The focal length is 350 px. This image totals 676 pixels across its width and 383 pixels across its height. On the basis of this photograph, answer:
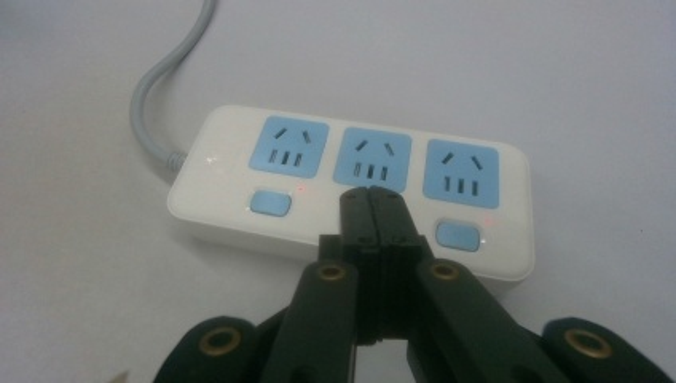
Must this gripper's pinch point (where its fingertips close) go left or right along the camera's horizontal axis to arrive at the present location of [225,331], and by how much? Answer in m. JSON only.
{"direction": "left", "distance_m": 0.028}

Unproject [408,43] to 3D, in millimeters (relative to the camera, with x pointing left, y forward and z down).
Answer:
(-52, 249, -106)

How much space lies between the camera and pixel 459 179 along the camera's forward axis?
16.0cm

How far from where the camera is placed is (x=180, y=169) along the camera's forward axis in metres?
0.17

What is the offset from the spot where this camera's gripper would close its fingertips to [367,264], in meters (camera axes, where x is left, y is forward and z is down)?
(0.002, -0.034, 0.010)

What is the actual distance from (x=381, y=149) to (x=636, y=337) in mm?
143

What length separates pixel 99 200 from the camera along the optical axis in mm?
195

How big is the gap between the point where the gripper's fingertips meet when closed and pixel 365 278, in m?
0.04

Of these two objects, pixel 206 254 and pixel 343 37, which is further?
pixel 343 37

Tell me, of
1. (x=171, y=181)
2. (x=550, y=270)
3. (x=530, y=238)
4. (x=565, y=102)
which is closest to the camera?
(x=530, y=238)

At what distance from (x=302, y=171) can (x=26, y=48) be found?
0.25 meters

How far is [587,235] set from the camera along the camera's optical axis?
178 millimetres

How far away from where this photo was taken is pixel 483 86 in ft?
0.75

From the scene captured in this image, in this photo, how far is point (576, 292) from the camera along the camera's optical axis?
0.16m

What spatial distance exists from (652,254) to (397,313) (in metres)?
0.17

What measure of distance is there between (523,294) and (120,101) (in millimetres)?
267

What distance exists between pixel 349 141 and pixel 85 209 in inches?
6.01

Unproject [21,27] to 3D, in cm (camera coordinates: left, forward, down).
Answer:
(24.6, 27.0, -12.7)

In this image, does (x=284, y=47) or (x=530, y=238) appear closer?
(x=530, y=238)

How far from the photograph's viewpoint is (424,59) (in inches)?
9.50

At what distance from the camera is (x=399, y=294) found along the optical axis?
3.12 inches

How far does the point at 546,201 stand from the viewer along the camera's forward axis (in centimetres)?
18.8

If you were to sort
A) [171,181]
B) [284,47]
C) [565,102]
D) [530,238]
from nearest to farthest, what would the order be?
[530,238], [171,181], [565,102], [284,47]

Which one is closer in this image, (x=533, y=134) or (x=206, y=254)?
(x=206, y=254)

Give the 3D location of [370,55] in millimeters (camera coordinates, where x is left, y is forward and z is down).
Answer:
(-24, 245, -96)

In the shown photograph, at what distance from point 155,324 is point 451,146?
0.17 m

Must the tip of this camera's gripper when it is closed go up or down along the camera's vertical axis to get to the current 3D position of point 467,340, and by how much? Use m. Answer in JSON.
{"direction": "down", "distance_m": 0.016}
